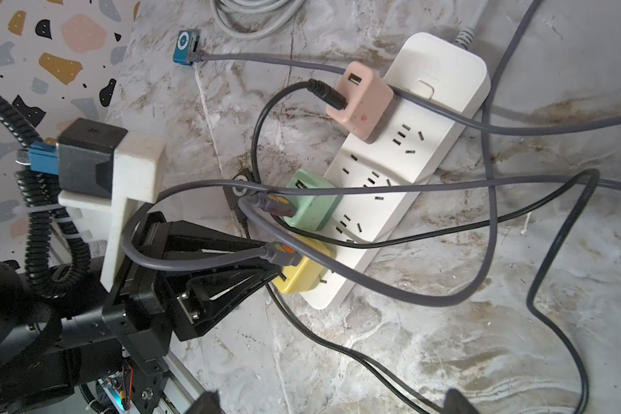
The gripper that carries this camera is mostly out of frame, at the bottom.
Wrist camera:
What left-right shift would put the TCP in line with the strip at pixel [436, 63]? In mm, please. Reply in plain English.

For the strip at pixel [436, 63]: 79 mm right.

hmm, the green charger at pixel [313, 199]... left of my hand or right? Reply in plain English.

The green charger at pixel [313, 199]? left.

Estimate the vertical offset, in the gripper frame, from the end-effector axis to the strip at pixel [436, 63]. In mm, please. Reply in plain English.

Roughly 87 mm up.

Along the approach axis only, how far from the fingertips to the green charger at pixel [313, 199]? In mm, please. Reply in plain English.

About 160 mm.

